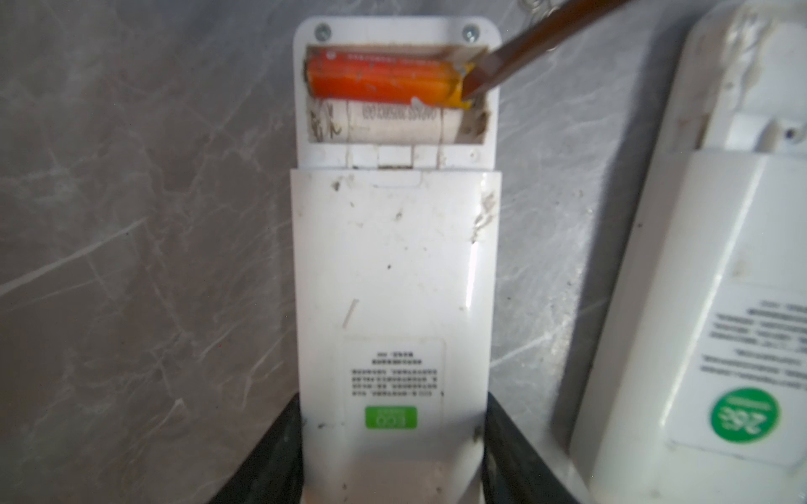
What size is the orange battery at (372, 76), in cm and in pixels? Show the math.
True size ≈ 4.0 cm
Opposite edges: (305, 72), (461, 83)
Size in the image = √((461 - 305)² + (83 - 72)²) = 156 px
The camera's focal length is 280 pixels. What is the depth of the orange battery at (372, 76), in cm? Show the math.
Distance = focal length × true size / size in the image = 280 × 4.0 / 156 = 7.2 cm
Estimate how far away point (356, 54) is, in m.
0.072
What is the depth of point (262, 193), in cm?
9.7
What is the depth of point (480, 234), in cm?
7.5
